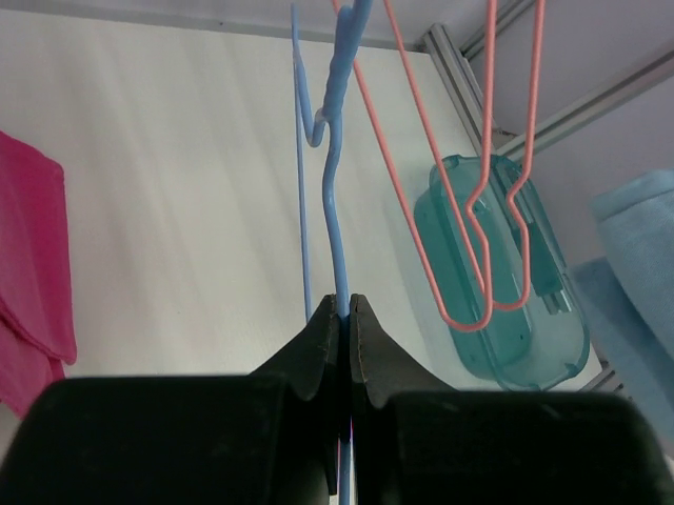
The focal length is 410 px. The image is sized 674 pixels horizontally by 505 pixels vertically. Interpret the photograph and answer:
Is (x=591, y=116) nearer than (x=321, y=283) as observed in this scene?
No

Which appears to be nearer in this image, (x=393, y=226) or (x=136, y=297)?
(x=136, y=297)

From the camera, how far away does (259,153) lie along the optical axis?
55.1 cm

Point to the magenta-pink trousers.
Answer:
(32, 273)

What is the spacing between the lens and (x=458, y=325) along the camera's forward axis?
556 millimetres

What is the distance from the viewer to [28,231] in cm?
35.2

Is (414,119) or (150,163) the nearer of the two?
(150,163)

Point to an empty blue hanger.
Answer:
(332, 209)

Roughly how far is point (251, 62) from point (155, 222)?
0.29 metres

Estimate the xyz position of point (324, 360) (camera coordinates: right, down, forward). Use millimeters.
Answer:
(-4, 23, 89)

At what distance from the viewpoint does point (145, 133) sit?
0.48m

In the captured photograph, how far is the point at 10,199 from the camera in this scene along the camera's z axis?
1.099 ft

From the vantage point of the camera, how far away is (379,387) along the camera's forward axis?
0.07m

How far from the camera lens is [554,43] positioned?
2.547 ft

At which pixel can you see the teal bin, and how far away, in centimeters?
(504, 317), 69.4 centimeters

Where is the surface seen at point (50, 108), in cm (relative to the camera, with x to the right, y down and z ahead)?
(-31.2, -15.4, 43.4)

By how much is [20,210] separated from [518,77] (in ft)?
2.89

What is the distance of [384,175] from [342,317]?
55.9cm

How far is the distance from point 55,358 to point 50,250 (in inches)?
3.95

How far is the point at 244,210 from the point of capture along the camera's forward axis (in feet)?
1.69
